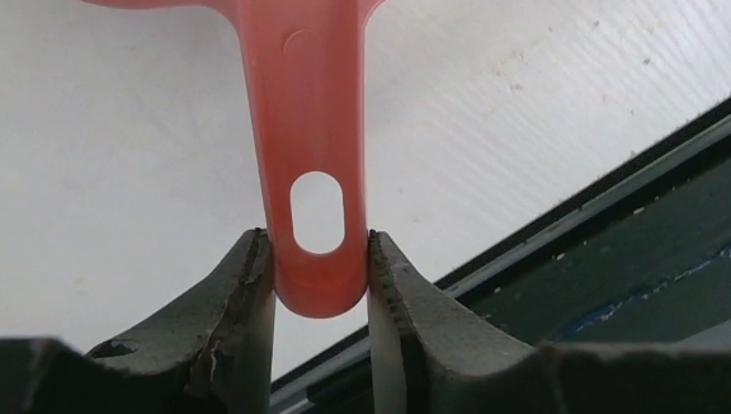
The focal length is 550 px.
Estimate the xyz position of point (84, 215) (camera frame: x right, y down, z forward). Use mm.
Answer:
(-132, 4, 251)

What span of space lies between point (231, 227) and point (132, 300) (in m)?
0.085

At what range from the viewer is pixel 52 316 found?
0.307 meters

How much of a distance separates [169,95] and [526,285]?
21.5cm

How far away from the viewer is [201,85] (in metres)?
0.206

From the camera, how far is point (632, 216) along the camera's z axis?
11.11 inches

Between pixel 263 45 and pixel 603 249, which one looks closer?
pixel 263 45

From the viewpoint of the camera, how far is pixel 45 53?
0.192m

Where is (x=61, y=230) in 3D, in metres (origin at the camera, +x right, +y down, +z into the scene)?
(-0.147, 0.011, 0.258)

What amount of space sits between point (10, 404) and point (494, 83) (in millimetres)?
206

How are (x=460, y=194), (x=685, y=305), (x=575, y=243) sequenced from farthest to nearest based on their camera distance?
(x=685, y=305), (x=575, y=243), (x=460, y=194)

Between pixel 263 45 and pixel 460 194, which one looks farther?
pixel 460 194

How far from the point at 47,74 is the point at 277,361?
0.224m

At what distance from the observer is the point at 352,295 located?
0.136 m

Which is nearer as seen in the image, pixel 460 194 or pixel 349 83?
pixel 349 83

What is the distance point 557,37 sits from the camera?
203mm

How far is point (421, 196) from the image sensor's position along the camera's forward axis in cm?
25.6

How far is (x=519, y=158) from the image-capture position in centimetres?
24.3

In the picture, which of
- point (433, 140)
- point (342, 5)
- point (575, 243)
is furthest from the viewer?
point (575, 243)

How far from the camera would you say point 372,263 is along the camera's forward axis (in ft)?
0.390

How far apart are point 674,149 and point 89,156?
25.3 cm

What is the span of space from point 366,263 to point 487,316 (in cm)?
22.1

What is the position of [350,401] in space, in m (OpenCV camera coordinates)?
(-0.011, 0.135, 0.392)
